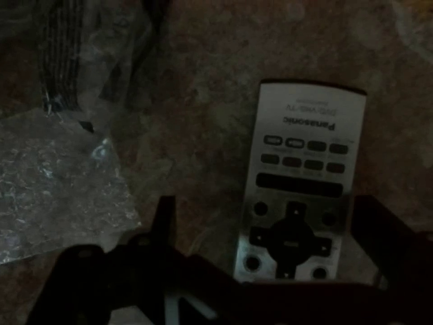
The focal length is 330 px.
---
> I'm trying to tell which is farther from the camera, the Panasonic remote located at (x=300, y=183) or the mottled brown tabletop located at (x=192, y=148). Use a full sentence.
Of the Panasonic remote located at (x=300, y=183) and the mottled brown tabletop located at (x=192, y=148), the more remote from the camera is the mottled brown tabletop.
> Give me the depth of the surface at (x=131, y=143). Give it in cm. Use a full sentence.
Measured from the camera, the surface at (x=131, y=143) is 18.1 centimeters away.
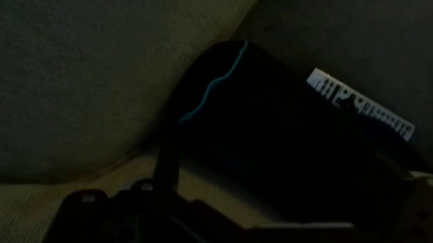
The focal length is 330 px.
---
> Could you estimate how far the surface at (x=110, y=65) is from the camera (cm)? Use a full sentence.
The z-distance from the camera to the surface at (x=110, y=65) is 29.7 centimeters.
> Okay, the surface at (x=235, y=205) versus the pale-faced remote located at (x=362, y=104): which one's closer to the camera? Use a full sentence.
For the surface at (x=235, y=205) versus the pale-faced remote located at (x=362, y=104), closer to the camera is the surface at (x=235, y=205).
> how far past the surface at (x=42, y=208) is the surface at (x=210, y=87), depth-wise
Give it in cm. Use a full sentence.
In this image, the surface at (x=210, y=87) is behind the surface at (x=42, y=208) by roughly 11.1 centimeters.
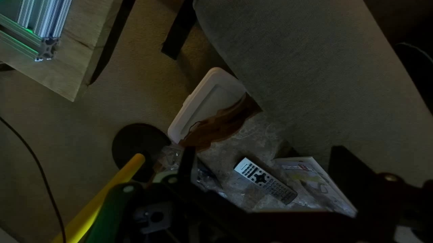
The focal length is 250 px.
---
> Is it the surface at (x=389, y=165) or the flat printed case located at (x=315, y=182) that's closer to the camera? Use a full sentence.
In the comparison between the surface at (x=389, y=165) and the flat printed case located at (x=315, y=182), the closer to the camera is the surface at (x=389, y=165).
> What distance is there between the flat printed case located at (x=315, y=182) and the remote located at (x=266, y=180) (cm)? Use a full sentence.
Measured point to point, the flat printed case located at (x=315, y=182) and the remote located at (x=266, y=180) are 13.2 centimeters apart.
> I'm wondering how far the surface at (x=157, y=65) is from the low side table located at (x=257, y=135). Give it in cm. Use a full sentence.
The 3D distance between the low side table located at (x=257, y=135) and the surface at (x=157, y=65) comes to 71.3 centimeters.
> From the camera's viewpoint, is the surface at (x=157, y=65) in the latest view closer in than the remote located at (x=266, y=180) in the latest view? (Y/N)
N
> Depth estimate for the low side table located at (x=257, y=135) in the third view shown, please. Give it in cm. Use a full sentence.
The low side table located at (x=257, y=135) in the third view shown lies at roughly 65.8 centimeters from the camera.
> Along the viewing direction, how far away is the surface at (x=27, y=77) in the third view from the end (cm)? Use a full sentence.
The depth of the surface at (x=27, y=77) in the third view from the end is 17.3 centimeters.
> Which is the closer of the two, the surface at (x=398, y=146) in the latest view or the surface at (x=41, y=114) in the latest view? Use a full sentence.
Looking at the surface at (x=398, y=146) in the latest view and the surface at (x=41, y=114) in the latest view, the camera sits closer to the surface at (x=398, y=146) in the latest view.
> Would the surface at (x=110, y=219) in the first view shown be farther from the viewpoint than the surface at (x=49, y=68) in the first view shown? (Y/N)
Y
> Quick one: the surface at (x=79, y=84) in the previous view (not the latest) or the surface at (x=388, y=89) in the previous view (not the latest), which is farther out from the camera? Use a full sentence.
Between the surface at (x=388, y=89) in the previous view (not the latest) and the surface at (x=79, y=84) in the previous view (not the latest), the greater distance from the camera belongs to the surface at (x=388, y=89) in the previous view (not the latest).
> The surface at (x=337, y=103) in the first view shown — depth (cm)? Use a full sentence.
Relative to the camera, the surface at (x=337, y=103) in the first view shown sits at a depth of 14.8 centimeters.
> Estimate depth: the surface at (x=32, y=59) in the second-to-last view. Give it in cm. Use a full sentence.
The range from the camera to the surface at (x=32, y=59) in the second-to-last view is 25.9 centimeters.
